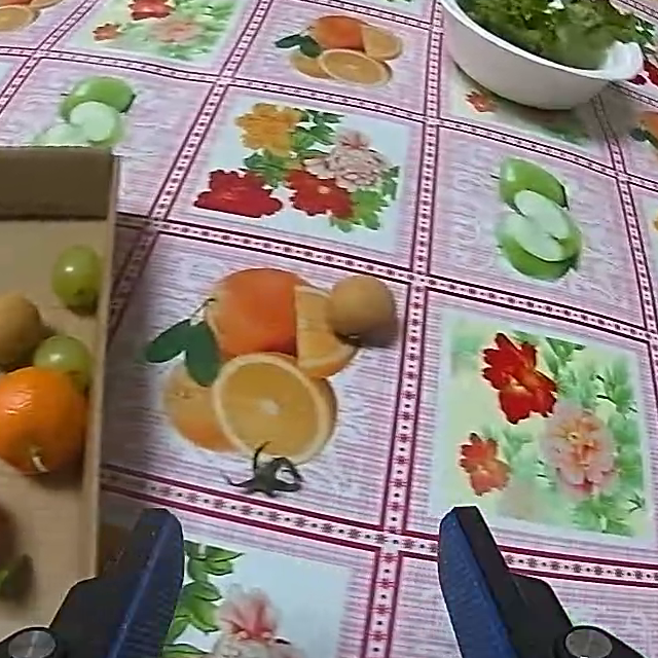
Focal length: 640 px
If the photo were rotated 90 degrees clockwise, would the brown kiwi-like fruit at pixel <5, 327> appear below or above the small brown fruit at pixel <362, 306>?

Above.

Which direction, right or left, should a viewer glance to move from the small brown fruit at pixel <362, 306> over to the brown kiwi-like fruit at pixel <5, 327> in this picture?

Left.

